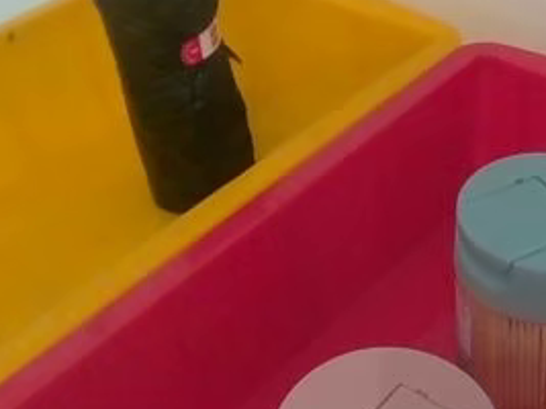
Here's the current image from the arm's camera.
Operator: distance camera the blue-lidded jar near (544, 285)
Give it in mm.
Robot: 204 millimetres.
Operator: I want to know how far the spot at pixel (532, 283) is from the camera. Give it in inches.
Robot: 8.1 inches.
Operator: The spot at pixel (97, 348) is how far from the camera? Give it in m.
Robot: 0.221 metres.
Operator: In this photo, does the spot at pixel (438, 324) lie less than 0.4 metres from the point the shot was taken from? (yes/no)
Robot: Yes.
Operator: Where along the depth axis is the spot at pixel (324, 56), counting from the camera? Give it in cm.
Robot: 37.7 centimetres.
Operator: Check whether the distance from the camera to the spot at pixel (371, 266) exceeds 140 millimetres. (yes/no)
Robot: Yes.
